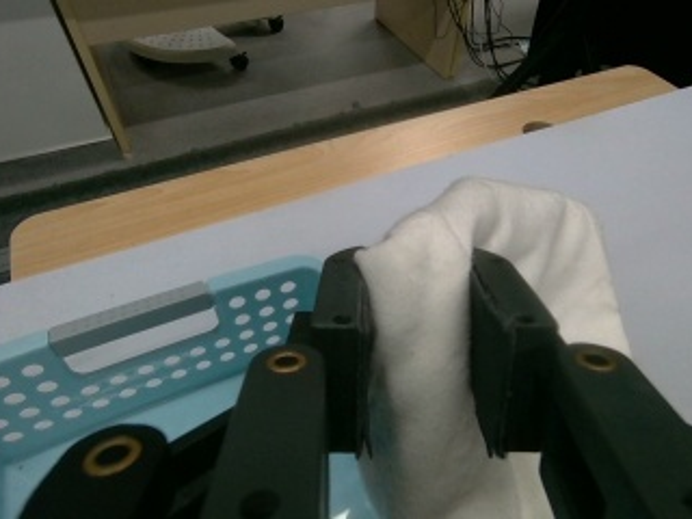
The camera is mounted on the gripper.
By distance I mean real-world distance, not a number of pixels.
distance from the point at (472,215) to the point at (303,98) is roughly 1624 millimetres
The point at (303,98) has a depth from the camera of 1626 millimetres.
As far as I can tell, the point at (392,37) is 1930 millimetres from the camera.
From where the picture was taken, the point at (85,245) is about 413 millimetres away.
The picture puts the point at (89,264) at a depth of 372 millimetres.
